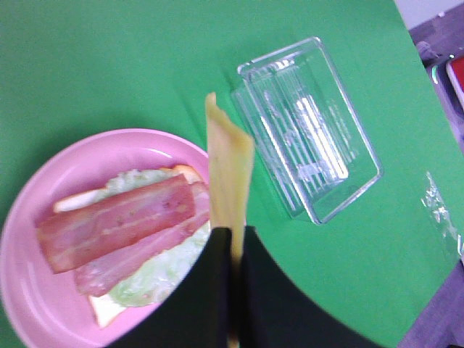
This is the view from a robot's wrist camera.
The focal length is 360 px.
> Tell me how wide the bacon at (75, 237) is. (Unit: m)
Somewhere near 0.044 metres.
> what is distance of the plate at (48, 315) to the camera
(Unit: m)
About 0.281 metres.
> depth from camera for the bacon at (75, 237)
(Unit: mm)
Close to 287 millimetres.
